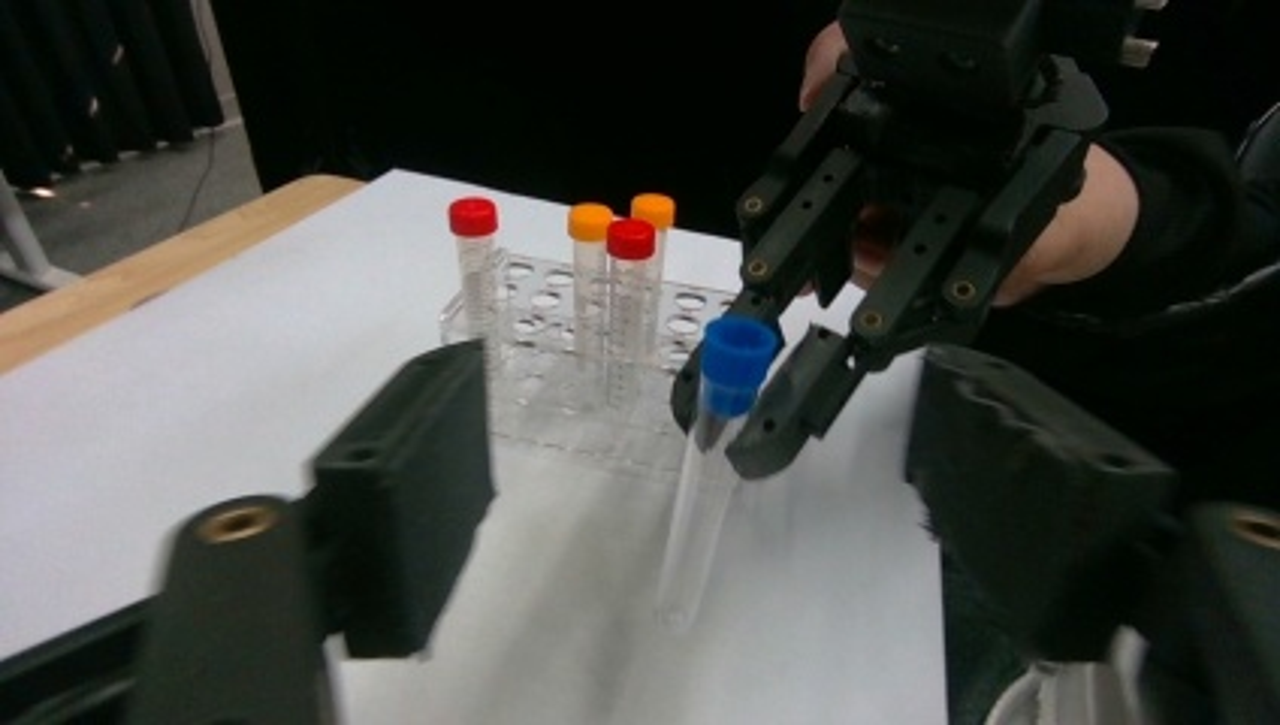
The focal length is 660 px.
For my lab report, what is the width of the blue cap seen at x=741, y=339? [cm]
It measures about 1.4 centimeters.
